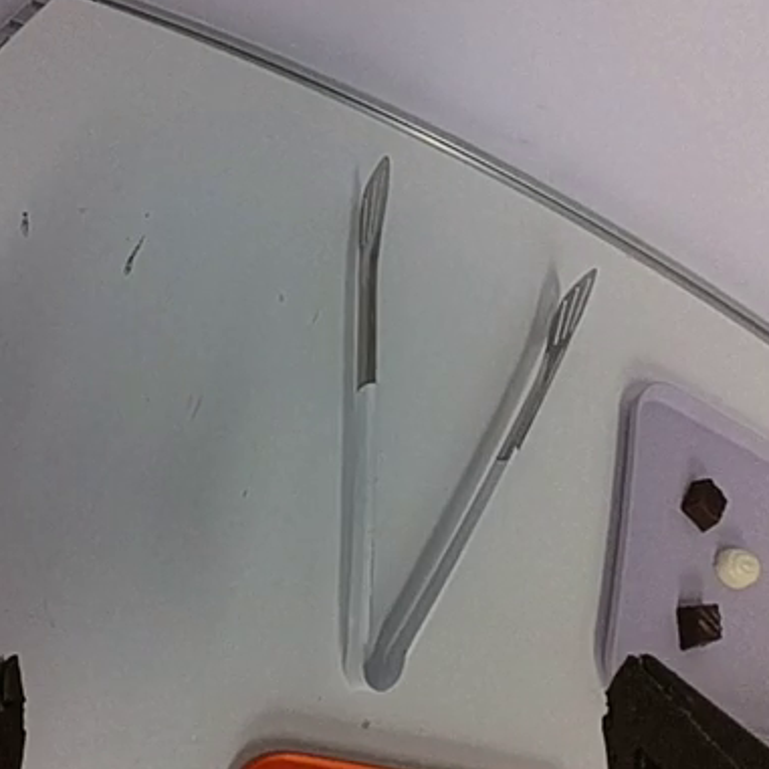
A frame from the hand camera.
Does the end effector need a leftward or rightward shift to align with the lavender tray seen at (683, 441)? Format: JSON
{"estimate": "right"}

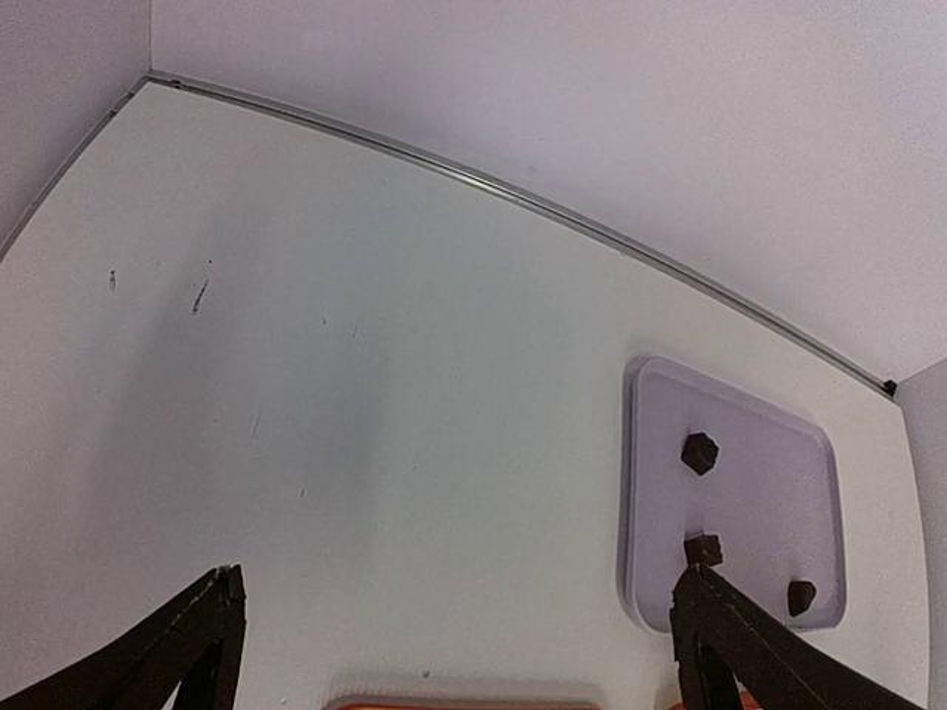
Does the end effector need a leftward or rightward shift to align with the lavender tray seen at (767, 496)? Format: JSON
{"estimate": "right"}

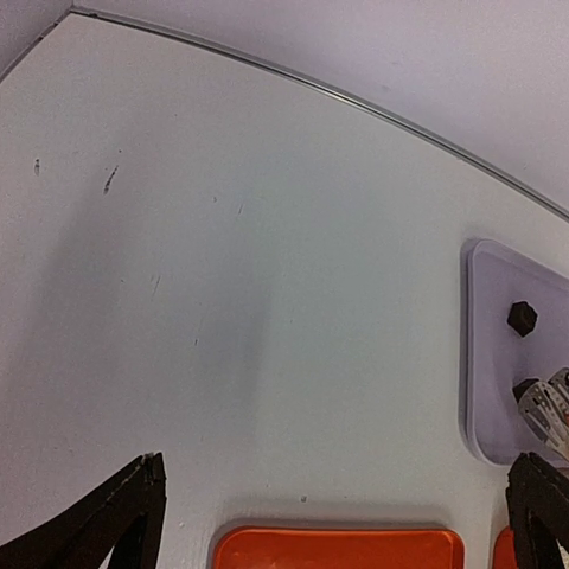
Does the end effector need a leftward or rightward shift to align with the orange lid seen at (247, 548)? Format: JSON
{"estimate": "left"}

